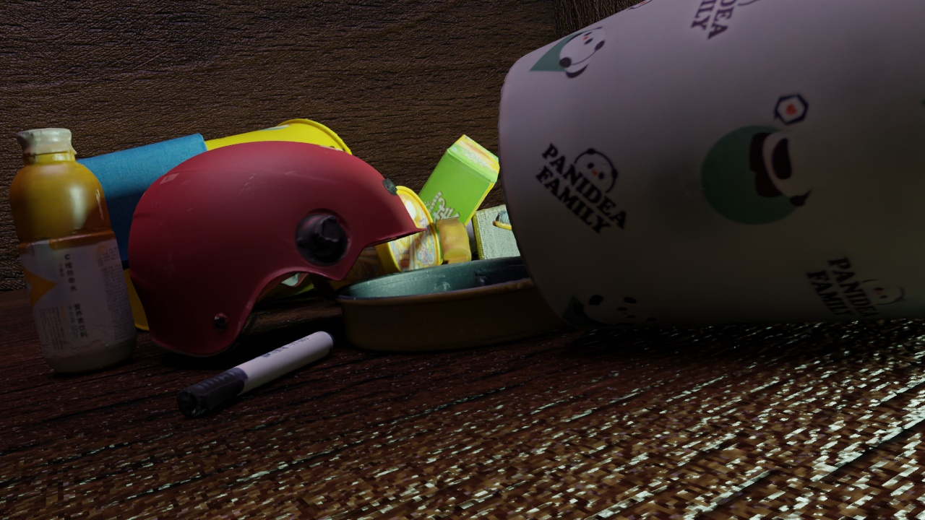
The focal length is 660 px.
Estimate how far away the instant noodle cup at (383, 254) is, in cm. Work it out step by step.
Edges: (311, 278), (440, 244)
Actual span ≈ 14.7 cm
Span in the image = √((440 − 311)² + (278 − 244)²) = 133 px
Distance from the camera = focal length × actual span ÷ span in the image = 660 × 14.7 ÷ 133 = 72.9 cm
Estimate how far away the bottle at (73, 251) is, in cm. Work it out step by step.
Edges: (40, 129), (94, 369)
Actual span ≈ 19.5 cm
Span in the image = √((94 − 40)² + (369 − 129)²) = 246 px
Distance from the camera = focal length × actual span ÷ span in the image = 660 × 19.5 ÷ 246 = 52.3 cm
